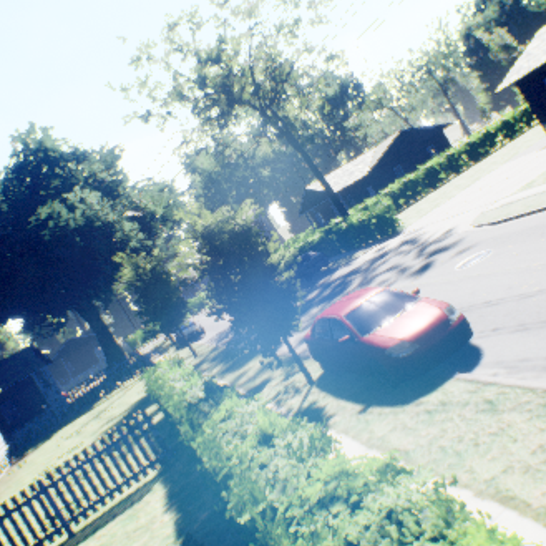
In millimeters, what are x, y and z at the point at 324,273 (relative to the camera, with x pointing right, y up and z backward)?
(3422, 95, -35575)

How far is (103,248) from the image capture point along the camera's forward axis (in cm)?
5082

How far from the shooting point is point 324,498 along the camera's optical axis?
4.57m

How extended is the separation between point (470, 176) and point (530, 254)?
29.2 m

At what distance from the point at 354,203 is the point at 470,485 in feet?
200

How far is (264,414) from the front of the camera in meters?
6.95

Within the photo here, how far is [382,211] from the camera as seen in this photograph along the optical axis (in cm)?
3371

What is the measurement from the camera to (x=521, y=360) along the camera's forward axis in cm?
877

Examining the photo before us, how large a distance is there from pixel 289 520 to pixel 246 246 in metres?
8.69

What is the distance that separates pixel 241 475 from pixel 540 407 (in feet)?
13.0

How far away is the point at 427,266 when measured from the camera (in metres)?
19.4

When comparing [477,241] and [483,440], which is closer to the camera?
[483,440]

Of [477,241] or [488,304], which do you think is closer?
[488,304]

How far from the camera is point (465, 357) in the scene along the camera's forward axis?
33.3 feet

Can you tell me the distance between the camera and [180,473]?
1331 centimetres

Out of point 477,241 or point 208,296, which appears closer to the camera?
point 208,296

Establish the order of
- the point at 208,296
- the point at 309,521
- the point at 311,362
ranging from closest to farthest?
1. the point at 309,521
2. the point at 208,296
3. the point at 311,362

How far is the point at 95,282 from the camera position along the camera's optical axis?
52.6 meters

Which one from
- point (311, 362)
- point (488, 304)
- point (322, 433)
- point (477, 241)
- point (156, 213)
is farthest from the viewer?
point (156, 213)

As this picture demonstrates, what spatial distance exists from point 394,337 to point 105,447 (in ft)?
27.6

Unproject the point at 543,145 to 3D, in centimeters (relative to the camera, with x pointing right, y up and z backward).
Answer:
(1713, 818, -3340)

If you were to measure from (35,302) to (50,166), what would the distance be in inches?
679

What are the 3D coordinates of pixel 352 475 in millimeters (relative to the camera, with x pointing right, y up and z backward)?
(712, -1800, -4898)
